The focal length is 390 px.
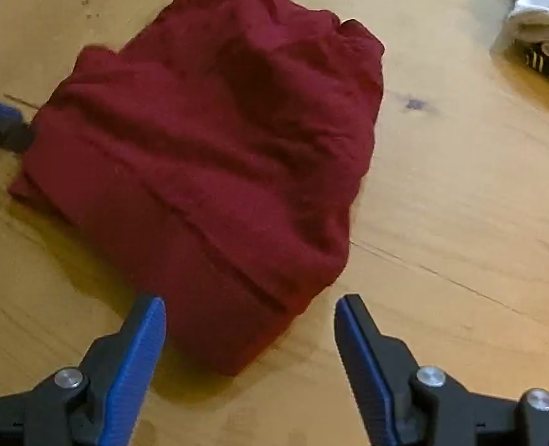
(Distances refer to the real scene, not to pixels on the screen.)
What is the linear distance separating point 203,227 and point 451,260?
13.0 centimetres

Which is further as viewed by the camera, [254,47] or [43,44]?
[43,44]

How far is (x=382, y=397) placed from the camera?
0.251 ft

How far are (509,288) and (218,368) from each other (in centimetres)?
15.9

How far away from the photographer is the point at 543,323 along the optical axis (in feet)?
0.59

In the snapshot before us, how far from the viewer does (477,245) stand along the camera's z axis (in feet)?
0.66

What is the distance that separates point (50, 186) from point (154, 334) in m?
0.13

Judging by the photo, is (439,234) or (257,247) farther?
(439,234)

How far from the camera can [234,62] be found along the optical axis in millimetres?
219

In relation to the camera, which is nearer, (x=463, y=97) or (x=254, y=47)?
(x=254, y=47)

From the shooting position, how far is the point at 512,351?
174 millimetres

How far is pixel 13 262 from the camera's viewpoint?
0.18m

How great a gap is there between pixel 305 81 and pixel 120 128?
0.10m

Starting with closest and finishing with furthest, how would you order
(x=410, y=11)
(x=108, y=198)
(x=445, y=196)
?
1. (x=108, y=198)
2. (x=445, y=196)
3. (x=410, y=11)

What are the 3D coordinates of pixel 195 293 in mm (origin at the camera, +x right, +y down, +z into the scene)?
(-33, 30, 162)

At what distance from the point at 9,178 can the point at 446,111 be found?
29.1cm

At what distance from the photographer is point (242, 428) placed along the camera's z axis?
15.4 centimetres

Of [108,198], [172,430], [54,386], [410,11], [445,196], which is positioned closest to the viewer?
[54,386]

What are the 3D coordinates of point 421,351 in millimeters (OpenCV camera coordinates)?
(70, 62, 174)

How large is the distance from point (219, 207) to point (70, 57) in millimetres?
194

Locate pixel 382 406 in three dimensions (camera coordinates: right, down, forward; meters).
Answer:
(0.023, 0.039, 0.075)

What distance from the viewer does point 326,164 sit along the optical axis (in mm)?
182

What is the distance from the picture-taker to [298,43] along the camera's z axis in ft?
0.71
